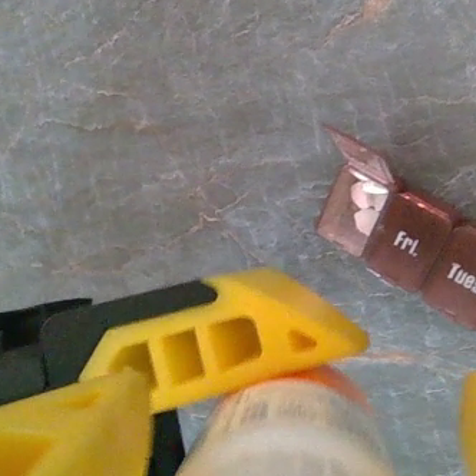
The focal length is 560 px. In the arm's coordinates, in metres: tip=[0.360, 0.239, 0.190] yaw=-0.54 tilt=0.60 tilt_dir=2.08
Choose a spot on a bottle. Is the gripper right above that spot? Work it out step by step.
Bottle: pixel (286, 472)
Spot straight below the gripper: (306, 398)
Error right in the image: about 0.007 m (measured parallel to the ground, though from here the point appears left of the landing spot)
Error up in the image: about 0.000 m
Image right, in the arm's axes = (cos(yaw), sin(yaw)) = (cos(-0.54), sin(-0.54)) = (0.858, -0.514)
Image up, in the arm's axes = (-sin(yaw), cos(yaw)) = (0.514, 0.858)
Move = error right * image right + error up * image up = 0.007 * (0.858, -0.514) + 0.000 * (0.514, 0.858) = (0.006, -0.004) m
New position = tip + move = (0.360, 0.239) + (0.006, -0.004) = (0.366, 0.235) m
Length of the move = sqrt(0.006^2 + (-0.004)^2) = 0.007 m
Lined up (within 0.02 m)? 0.007 < 0.02, so yes
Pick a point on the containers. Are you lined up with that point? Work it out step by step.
Containers: pixel (456, 264)
Spot straight below the gripper: (306, 398)
Error right in the image: about -0.016 m (measured parallel to the ground, though from here the point appears right of the landing spot)
Error up in the image: about -0.019 m (measured parallel to the ground, though from here the point appears above the landing spot)
Image right, in the arm's axes = (cos(yaw), sin(yaw)) = (cos(-0.54), sin(-0.54)) = (0.858, -0.514)
Image up, in the arm's axes = (-sin(yaw), cos(yaw)) = (0.514, 0.858)
Move = error right * image right + error up * image up = -0.016 * (0.858, -0.514) + (-0.019) * (0.514, 0.858) = (-0.023, -0.008) m
New position = tip + move = (0.360, 0.239) + (-0.023, -0.008) = (0.337, 0.231) m
Length of the move = sqrt((-0.023)^2 + (-0.008)^2) = 0.024 m
Lined up (within 0.02 m)? 0.024 >= 0.02, so no
